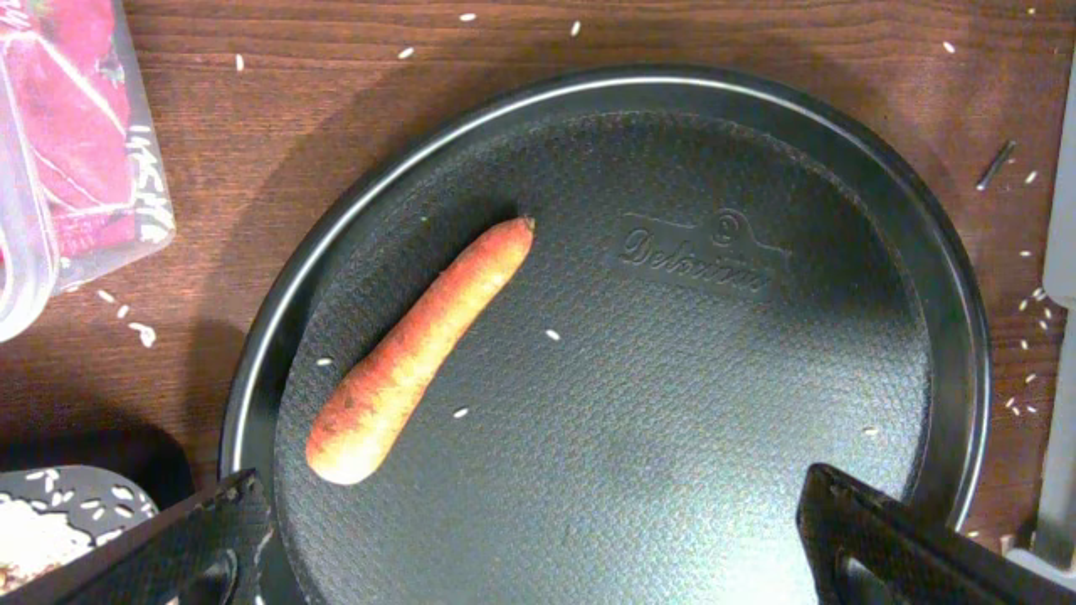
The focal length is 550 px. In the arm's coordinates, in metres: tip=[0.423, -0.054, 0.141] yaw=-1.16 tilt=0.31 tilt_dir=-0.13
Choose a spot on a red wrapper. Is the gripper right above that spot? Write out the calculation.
Red wrapper: pixel (69, 136)
Spot straight below the gripper: (480, 319)
Gap right in the picture ≈ -0.143 m
Gap up in the picture ≈ 0.071 m
Picture right, in the arm's axes = (cos(yaw), sin(yaw)) = (cos(-1.16), sin(-1.16)) = (0.399, -0.917)
Picture up, in the arm's axes = (-sin(yaw), cos(yaw)) = (0.917, 0.399)
Move = gap right × picture right + gap up × picture up = -0.143 × (0.399, -0.917) + 0.071 × (0.917, 0.399) = (0.008, 0.159) m
New position = tip + move = (0.423, -0.054) + (0.008, 0.159) = (0.431, 0.105) m
Distance to move = √(0.008² + 0.159²) = 0.159 m
Lined up (within 0.02 m)? 0.159 ≥ 0.02, so no
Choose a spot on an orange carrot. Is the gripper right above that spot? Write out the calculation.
Orange carrot: pixel (421, 343)
Spot straight below the gripper: (480, 319)
Gap right in the picture ≈ -0.024 m
Gap up in the picture ≈ -0.006 m
Picture right, in the arm's axes = (cos(yaw), sin(yaw)) = (cos(-1.16), sin(-1.16)) = (0.399, -0.917)
Picture up, in the arm's axes = (-sin(yaw), cos(yaw)) = (0.917, 0.399)
Move = gap right × picture right + gap up × picture up = -0.024 × (0.399, -0.917) + (-0.006) × (0.917, 0.399) = (-0.015, 0.020) m
New position = tip + move = (0.423, -0.054) + (-0.015, 0.020) = (0.408, -0.034) m
Distance to move = √((-0.015)² + 0.020²) = 0.025 m
Lined up (within 0.02 m)? 0.025 ≥ 0.02, so no
